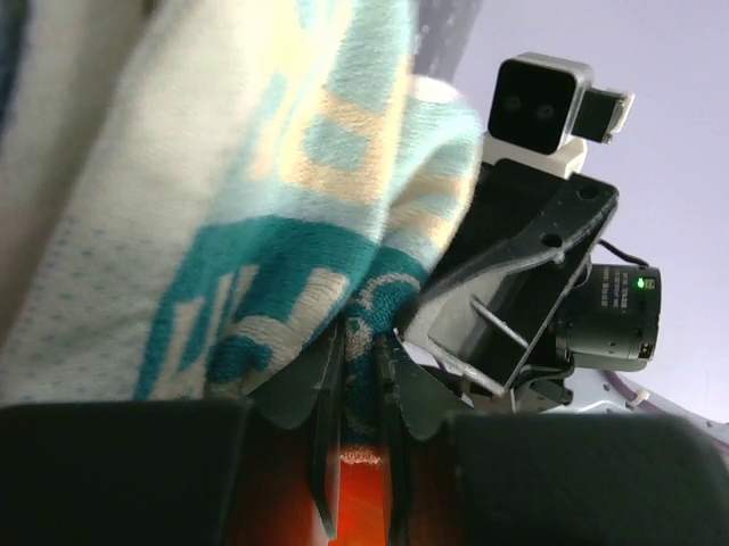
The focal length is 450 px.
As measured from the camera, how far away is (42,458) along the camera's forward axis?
3.1 cm

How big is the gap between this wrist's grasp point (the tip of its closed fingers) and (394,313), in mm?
20

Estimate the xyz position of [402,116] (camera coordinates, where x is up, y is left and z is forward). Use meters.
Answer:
(0.052, -0.012, 0.142)

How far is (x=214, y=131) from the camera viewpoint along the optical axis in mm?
95

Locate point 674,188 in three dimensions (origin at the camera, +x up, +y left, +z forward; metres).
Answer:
(0.138, -0.478, 0.680)

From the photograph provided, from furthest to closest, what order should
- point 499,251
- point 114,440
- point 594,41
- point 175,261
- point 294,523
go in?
point 594,41 > point 499,251 > point 175,261 > point 294,523 > point 114,440

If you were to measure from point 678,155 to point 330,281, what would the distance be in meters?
0.756

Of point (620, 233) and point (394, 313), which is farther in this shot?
point (620, 233)

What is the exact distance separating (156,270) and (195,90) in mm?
38

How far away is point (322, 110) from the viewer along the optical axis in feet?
0.419

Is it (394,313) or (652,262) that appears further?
(652,262)

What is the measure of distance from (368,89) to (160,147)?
0.217 feet

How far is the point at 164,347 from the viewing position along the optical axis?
0.331ft

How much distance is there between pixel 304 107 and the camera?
0.402 ft

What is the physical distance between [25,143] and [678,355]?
0.859 m

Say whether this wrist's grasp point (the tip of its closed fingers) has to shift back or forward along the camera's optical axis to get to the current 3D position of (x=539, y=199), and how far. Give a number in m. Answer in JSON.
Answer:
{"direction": "forward", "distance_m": 0.057}

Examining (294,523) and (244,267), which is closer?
(294,523)

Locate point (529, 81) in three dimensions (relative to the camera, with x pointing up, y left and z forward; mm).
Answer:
(101, -84, 227)

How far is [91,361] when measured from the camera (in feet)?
0.281

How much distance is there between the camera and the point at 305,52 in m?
0.111

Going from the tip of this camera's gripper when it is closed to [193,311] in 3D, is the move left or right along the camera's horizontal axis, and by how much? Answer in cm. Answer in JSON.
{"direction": "left", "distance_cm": 4.0}

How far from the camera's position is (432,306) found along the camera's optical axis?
14.2cm

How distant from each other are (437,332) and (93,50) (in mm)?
122

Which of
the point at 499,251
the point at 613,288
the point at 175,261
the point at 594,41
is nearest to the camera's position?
the point at 175,261

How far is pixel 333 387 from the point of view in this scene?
101 mm

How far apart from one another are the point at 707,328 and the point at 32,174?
86.4 cm

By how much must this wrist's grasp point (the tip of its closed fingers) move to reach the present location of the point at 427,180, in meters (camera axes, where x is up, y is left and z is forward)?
(0.054, -0.024, 0.010)
